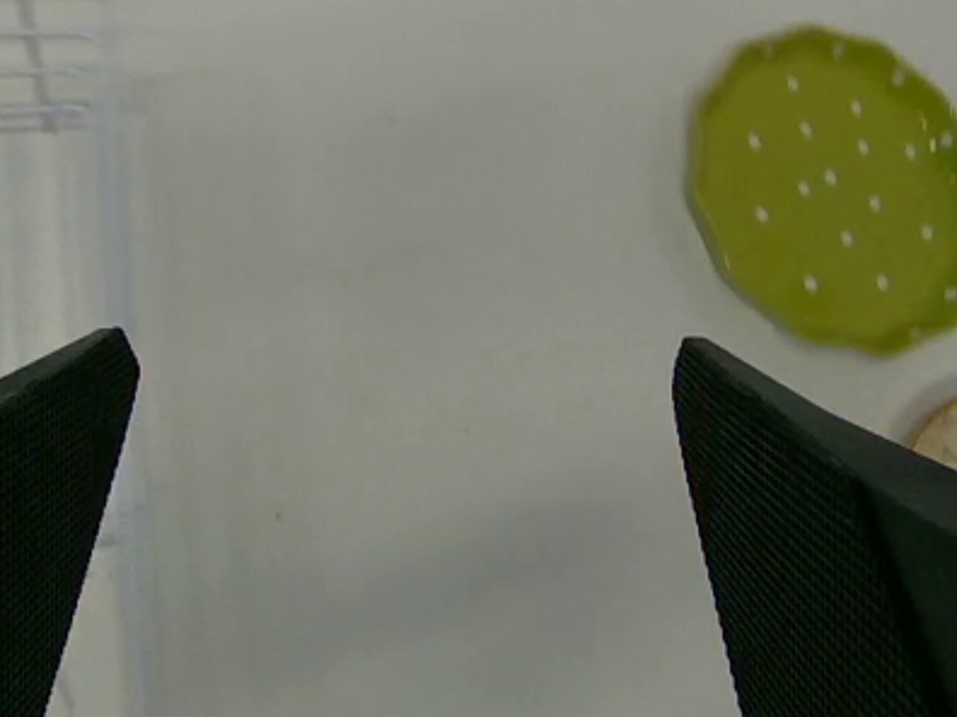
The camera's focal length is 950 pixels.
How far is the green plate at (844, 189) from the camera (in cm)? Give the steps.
Actual size ≈ 19.1 cm
Edge pixels: (766, 40), (910, 345)
Size in pixels = √((910 - 766)² + (345 - 40)²) = 337 px
Distance = focal length · actual size / size in pixels = 950 · 19.1 / 337 = 53.8 cm
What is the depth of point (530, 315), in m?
0.48
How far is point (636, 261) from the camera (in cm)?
50.3
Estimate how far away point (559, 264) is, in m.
0.49
